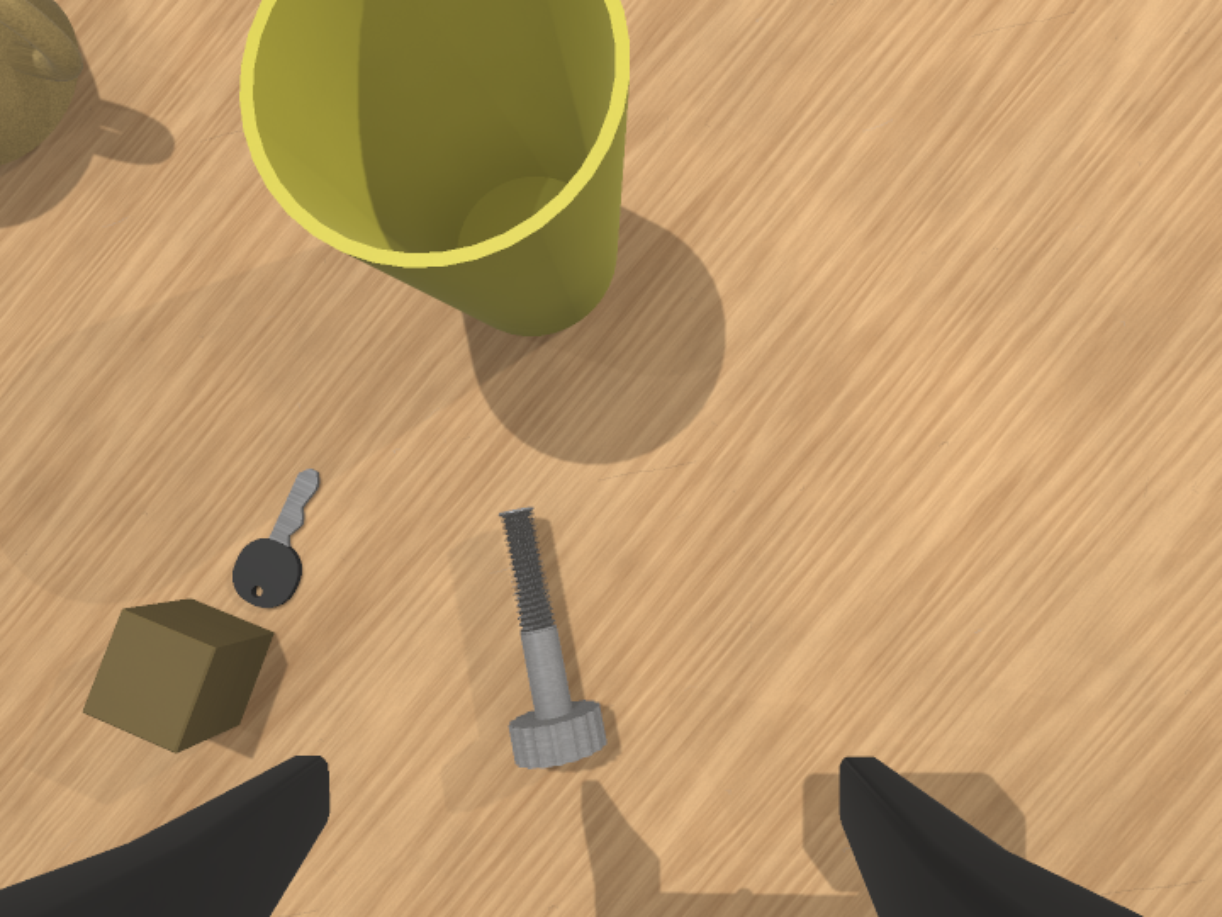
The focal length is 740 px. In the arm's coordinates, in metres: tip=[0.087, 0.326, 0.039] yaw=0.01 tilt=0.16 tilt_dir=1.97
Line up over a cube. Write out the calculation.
Cube: pixel (177, 673)
Going straight down, the gripper lands at: (636, 648)
Error right in the image ≈ -0.137 m
Error up in the image ≈ -0.003 m
Image right, in the arm's axes = (cos(yaw), sin(yaw)) = (cos(0.01), sin(0.01)) = (1.000, 0.010)
Image up, in the arm's axes = (-sin(yaw), cos(yaw)) = (-0.010, 1.000)
Move = error right * image right + error up * image up = -0.137 * (1.000, 0.010) + (-0.003) * (-0.010, 1.000) = (-0.137, -0.004) m
Goal = tip + move = (0.087, 0.326) + (-0.137, -0.004) = (-0.050, 0.322) m
Distance to move = sqrt((-0.137)^2 + (-0.004)^2) = 0.137 m
Lined up already (within 0.02 m)? 0.137 >= 0.02, so no
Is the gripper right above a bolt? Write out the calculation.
Bolt: pixel (554, 715)
Going straight down, the gripper lands at: (636, 648)
Error right in the image ≈ -0.024 m
Error up in the image ≈ -0.017 m
Image right, in the arm's axes = (cos(yaw), sin(yaw)) = (cos(0.01), sin(0.01)) = (1.000, 0.010)
Image up, in the arm's axes = (-sin(yaw), cos(yaw)) = (-0.010, 1.000)
Move = error right * image right + error up * image up = -0.024 * (1.000, 0.010) + (-0.017) * (-0.010, 1.000) = (-0.024, -0.017) m
Goal = tip + move = (0.087, 0.326) + (-0.024, -0.017) = (0.063, 0.309) m
Distance to move = sqrt((-0.024)^2 + (-0.017)^2) = 0.029 m
Lined up (within 0.02 m)? 0.029 >= 0.02, so no
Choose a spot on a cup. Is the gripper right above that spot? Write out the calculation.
Cup: pixel (450, 143)
Going straight down, the gripper lands at: (636, 648)
Error right in the image ≈ -0.052 m
Error up in the image ≈ 0.158 m
Image right, in the arm's axes = (cos(yaw), sin(yaw)) = (cos(0.01), sin(0.01)) = (1.000, 0.010)
Image up, in the arm's axes = (-sin(yaw), cos(yaw)) = (-0.010, 1.000)
Move = error right * image right + error up * image up = -0.052 * (1.000, 0.010) + 0.158 * (-0.010, 1.000) = (-0.054, 0.157) m
Goal = tip + move = (0.087, 0.326) + (-0.054, 0.157) = (0.033, 0.483) m
Distance to move = sqrt((-0.054)^2 + 0.157^2) = 0.166 m
Lined up (within 0.02 m)? 0.166 >= 0.02, so no
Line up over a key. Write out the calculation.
Key: pixel (275, 552)
Going straight down, the gripper lands at: (636, 648)
Error right in the image ≈ -0.124 m
Error up in the image ≈ 0.032 m
Image right, in the arm's axes = (cos(yaw), sin(yaw)) = (cos(0.01), sin(0.01)) = (1.000, 0.010)
Image up, in the arm's axes = (-sin(yaw), cos(yaw)) = (-0.010, 1.000)
Move = error right * image right + error up * image up = -0.124 * (1.000, 0.010) + 0.032 * (-0.010, 1.000) = (-0.124, 0.031) m
Goal = tip + move = (0.087, 0.326) + (-0.124, 0.031) = (-0.037, 0.357) m
Distance to move = sqrt((-0.124)^2 + 0.031^2) = 0.128 m
Lined up already (within 0.02 m)? 0.128 >= 0.02, so no
